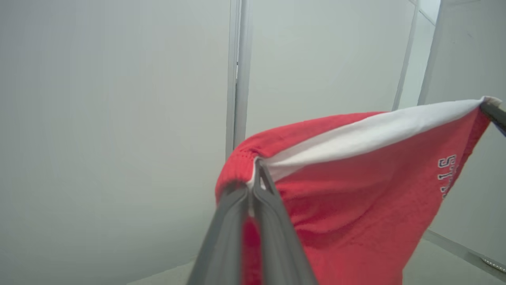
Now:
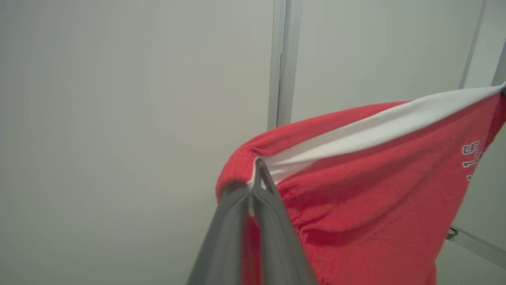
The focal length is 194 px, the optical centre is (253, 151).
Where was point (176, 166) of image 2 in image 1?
[153, 151]
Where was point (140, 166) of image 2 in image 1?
[123, 150]
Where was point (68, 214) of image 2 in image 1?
[60, 187]
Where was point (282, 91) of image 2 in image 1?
[242, 94]
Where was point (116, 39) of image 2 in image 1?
[108, 50]
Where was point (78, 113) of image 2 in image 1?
[75, 104]
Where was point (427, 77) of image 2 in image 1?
[368, 87]
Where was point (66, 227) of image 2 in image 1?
[57, 199]
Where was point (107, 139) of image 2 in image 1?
[97, 126]
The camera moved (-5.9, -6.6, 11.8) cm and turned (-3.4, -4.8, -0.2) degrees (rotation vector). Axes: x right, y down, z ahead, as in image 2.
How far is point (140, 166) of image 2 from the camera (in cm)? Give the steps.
Match in image 1: (123, 150)
Lens distortion: small
Without the rotation = (123, 150) rotated by (3.4, 4.8, 0.2) degrees = (145, 138)
Shift in y = 138 − 166 = -28 px
Pixels from centre = 138 − 151 = -13 px
Depth = (focal length × move down − pixels from centre × move ahead) / shift = (194 × (-6.6) − (-13) × 11.8) / (-28) = (-1280.4 − (-153.4)) / (-28) = -1127 / (-28) = 40.2 cm
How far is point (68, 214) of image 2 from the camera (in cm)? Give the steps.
Match in image 1: (60, 187)
Lens distortion: too large to triangulate
Depth ≈ 36.1 cm
